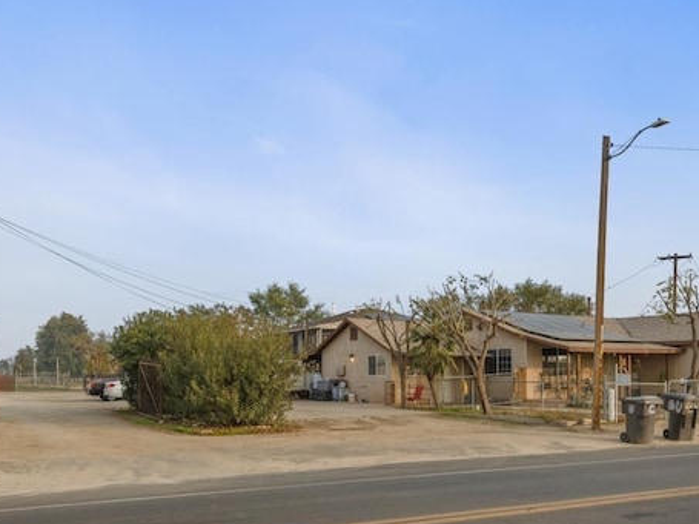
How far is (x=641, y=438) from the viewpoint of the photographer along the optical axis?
21149 millimetres

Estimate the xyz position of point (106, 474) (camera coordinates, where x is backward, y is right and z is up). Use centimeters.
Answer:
(-1506, -433, -378)

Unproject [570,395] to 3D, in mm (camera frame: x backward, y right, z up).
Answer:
(-36836, 9524, -5766)

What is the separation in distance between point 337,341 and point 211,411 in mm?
22991

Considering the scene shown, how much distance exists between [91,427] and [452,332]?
13.0 meters

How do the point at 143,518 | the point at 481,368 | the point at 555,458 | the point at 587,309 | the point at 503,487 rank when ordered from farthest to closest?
the point at 587,309
the point at 481,368
the point at 555,458
the point at 503,487
the point at 143,518

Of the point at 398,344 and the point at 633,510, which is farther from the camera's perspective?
the point at 398,344

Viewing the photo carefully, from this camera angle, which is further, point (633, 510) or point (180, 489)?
point (180, 489)

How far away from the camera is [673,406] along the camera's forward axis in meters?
22.1

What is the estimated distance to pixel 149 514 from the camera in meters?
10.3

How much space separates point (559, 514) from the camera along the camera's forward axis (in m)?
9.78

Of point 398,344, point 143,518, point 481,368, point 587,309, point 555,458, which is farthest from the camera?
point 587,309

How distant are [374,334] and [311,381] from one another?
530cm

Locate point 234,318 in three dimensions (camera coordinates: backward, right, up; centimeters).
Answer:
(-2553, -346, -171)

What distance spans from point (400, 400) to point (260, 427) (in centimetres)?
1620

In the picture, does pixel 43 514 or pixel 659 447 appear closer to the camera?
pixel 43 514

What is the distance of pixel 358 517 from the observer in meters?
9.68

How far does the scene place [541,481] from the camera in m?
12.9

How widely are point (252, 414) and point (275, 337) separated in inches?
90.1

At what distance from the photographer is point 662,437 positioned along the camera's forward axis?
74.0ft

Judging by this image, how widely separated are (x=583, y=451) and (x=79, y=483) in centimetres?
1108

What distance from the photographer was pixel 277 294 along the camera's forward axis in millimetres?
77295

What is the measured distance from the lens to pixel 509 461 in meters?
16.7
